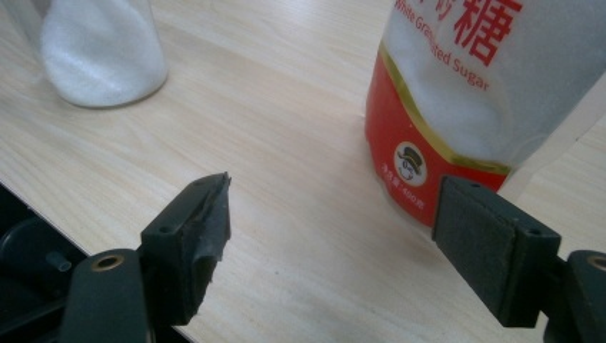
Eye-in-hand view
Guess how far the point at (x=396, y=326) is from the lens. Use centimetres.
14.0 centimetres

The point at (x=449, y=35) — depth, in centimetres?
11.6 centimetres

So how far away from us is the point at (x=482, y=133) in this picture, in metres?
0.113 metres

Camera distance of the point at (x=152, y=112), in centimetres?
22.3 centimetres

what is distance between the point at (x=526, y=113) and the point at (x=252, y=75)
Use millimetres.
206 millimetres

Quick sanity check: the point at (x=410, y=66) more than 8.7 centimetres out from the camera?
Yes

